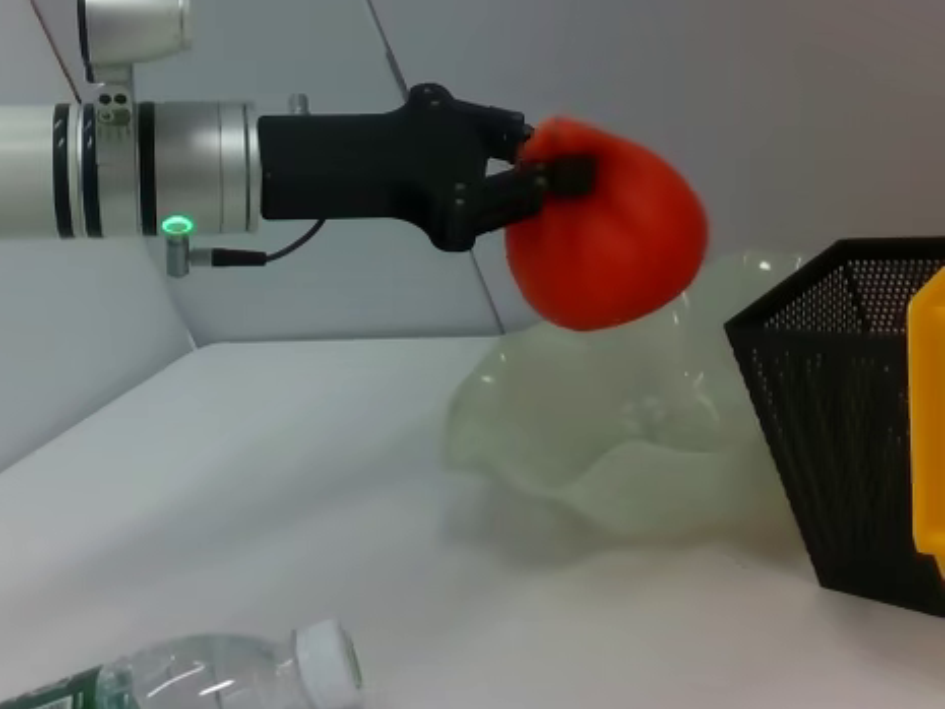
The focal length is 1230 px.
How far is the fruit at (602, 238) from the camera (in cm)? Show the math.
Actual size ≈ 7.9 cm
Opposite edges: (572, 330), (634, 143)
Apparent size = √((634 - 572)² + (330 - 143)²) = 197 px
Depth = focal length × actual size / apparent size = 1230 × 7.9 / 197 = 49.3 cm
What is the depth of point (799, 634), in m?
0.439
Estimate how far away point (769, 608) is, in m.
0.459
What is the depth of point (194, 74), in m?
0.981
